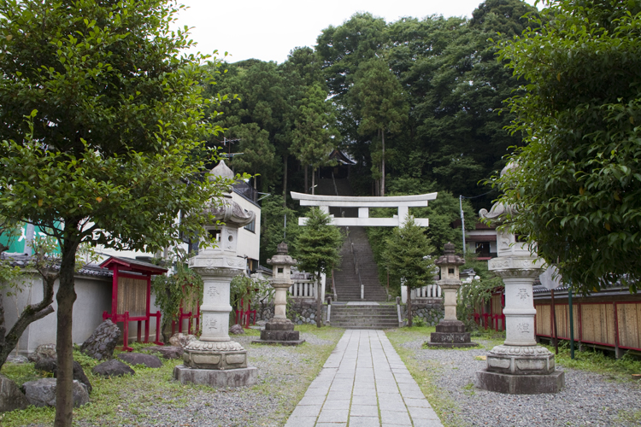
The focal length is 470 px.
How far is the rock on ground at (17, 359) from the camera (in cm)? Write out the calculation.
Opposite edges: (6, 360), (28, 359)
True size ≈ 34.7 cm
Size in pixels = sqrt((28 - 6)^2 + (360 - 359)^2) = 22 px
Distance = focal length * true size / size in pixels = 470 * 34.7 / 22 = 741.3 cm
